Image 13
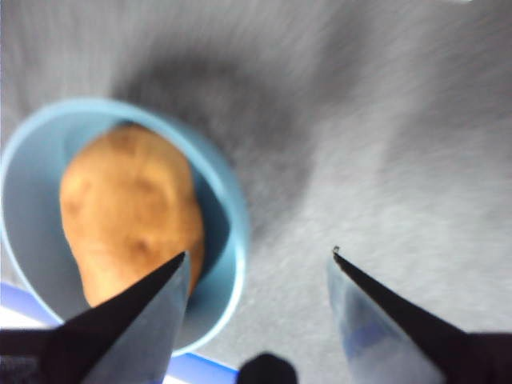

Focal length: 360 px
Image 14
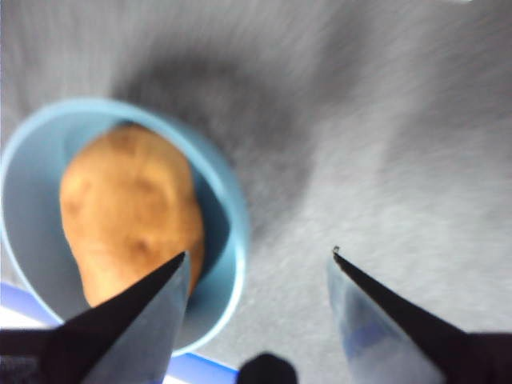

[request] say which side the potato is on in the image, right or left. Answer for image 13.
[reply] left
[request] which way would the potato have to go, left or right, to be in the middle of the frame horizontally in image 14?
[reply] right
